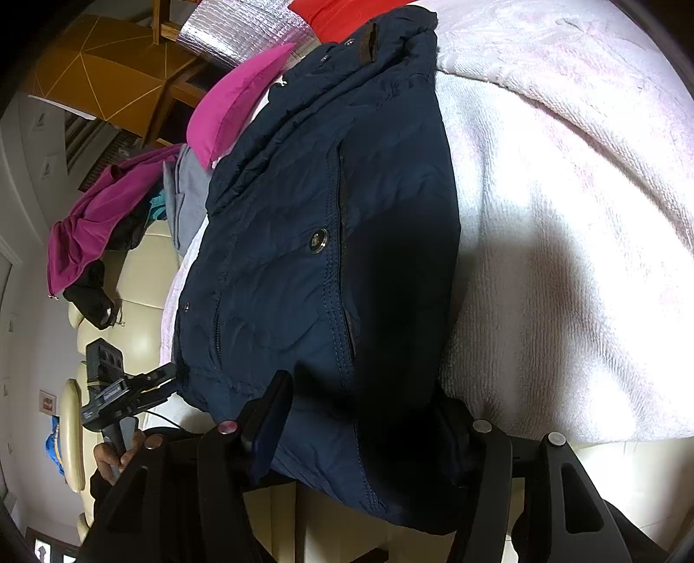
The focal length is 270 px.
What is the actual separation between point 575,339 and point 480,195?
0.244 feet

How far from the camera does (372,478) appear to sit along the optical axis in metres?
0.10

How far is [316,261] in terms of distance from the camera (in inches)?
6.05

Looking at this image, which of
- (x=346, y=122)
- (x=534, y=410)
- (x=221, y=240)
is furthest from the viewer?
(x=221, y=240)

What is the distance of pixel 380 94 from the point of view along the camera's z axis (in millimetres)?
165

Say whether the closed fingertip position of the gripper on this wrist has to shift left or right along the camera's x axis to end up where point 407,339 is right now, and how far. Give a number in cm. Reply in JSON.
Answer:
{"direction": "right", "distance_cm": 2.2}

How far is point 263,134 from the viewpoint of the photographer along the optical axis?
27.5 centimetres

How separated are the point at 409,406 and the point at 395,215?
8.7 cm

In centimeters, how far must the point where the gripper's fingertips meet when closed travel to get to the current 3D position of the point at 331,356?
1.5

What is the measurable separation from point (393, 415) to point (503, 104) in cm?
17.6

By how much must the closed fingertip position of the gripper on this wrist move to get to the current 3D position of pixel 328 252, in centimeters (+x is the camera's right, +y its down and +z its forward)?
(-1.4, -6.6, 2.0)

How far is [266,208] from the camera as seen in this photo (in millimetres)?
228

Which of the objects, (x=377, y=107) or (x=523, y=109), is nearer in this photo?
(x=523, y=109)

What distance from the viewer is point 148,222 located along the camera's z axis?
2.335 ft

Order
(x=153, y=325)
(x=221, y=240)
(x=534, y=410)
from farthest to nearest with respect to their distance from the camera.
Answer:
1. (x=153, y=325)
2. (x=221, y=240)
3. (x=534, y=410)

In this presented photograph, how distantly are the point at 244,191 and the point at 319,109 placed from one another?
0.584ft

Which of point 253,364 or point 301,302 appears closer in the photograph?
point 301,302

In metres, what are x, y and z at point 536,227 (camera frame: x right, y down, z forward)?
(0.074, -0.031, 0.085)

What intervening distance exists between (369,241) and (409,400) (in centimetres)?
7.7

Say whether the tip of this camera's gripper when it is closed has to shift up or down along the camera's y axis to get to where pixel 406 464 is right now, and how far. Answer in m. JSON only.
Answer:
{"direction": "down", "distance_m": 0.034}

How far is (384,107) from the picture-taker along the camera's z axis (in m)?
0.15

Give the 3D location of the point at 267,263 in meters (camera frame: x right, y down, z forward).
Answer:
(-0.063, -0.030, 0.194)

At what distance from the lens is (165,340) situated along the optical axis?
0.62 meters

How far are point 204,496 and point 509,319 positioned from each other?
11.7 cm

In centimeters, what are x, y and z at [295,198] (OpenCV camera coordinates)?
(-4.4, -8.3, 19.6)

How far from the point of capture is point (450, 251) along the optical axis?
109 mm
